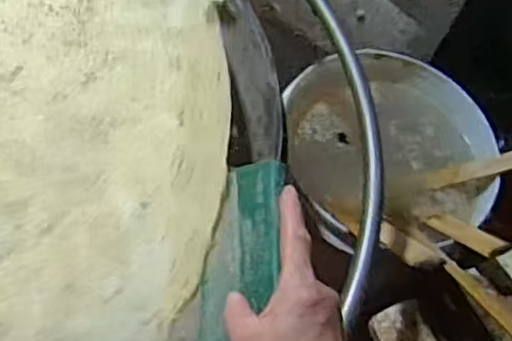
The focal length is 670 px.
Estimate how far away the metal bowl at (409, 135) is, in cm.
88.9
